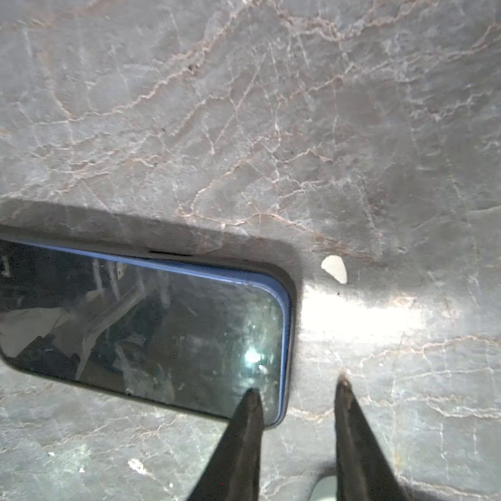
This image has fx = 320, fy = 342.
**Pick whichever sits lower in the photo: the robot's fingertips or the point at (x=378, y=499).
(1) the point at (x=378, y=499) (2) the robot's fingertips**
1

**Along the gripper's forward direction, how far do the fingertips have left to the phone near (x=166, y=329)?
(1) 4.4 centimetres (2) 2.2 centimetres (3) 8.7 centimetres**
1

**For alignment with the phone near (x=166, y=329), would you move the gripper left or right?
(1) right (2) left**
2

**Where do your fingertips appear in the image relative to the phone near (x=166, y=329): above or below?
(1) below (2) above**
1

